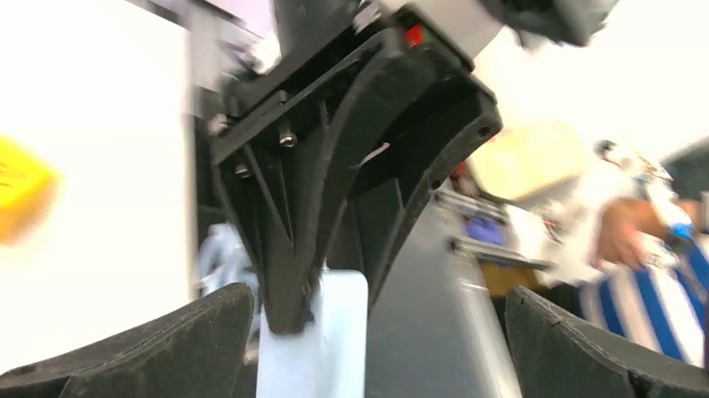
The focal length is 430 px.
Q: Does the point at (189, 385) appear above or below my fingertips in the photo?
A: Below
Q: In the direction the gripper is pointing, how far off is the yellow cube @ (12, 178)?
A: 18.2 cm
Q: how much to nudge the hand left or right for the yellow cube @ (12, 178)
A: Left 31.5 cm
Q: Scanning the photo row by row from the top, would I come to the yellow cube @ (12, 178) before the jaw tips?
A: Yes
